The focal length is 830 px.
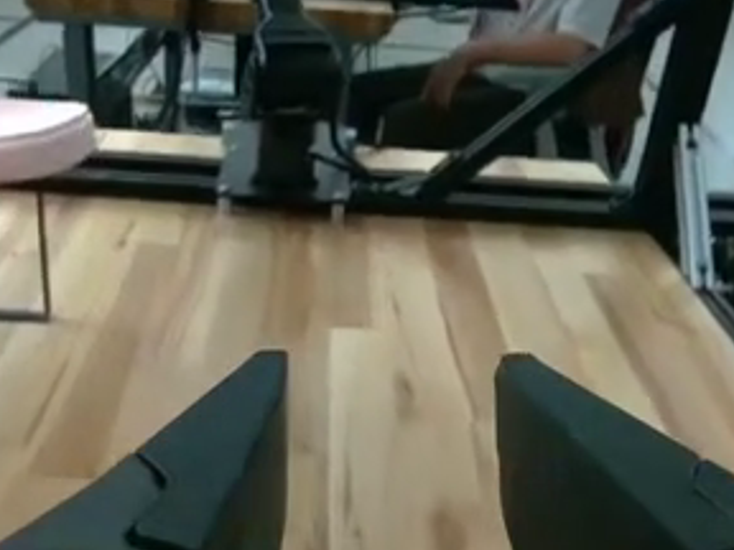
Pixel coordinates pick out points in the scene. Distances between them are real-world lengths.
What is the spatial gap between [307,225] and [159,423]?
0.307 metres

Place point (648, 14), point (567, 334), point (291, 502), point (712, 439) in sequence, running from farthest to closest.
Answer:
point (648, 14) → point (567, 334) → point (712, 439) → point (291, 502)

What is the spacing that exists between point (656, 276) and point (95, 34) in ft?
5.199

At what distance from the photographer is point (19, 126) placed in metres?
0.430

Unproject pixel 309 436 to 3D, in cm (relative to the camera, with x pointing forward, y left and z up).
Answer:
(50.8, 3.6, -9.9)

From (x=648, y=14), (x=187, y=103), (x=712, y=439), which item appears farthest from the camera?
(x=187, y=103)

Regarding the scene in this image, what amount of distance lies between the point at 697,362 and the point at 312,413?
0.980ft

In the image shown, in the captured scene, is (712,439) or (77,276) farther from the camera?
(77,276)

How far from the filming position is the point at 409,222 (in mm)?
795

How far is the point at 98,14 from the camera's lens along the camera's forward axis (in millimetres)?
1689

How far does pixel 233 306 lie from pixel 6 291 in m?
0.173

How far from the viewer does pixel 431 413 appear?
0.541 meters

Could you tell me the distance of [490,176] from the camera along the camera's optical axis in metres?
0.871

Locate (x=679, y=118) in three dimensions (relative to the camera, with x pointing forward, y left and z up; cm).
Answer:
(76.9, -28.7, 14.5)

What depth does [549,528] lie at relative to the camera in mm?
86

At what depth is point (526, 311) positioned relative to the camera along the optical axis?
668 mm

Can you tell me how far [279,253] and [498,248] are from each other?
0.670 ft

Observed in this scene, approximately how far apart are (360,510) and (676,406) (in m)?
0.248

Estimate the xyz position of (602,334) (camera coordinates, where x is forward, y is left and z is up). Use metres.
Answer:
(0.648, -0.181, -0.046)

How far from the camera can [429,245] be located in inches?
29.90

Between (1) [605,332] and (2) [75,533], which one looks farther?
(1) [605,332]

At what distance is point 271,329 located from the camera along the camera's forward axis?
607mm

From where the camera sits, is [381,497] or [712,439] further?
[712,439]
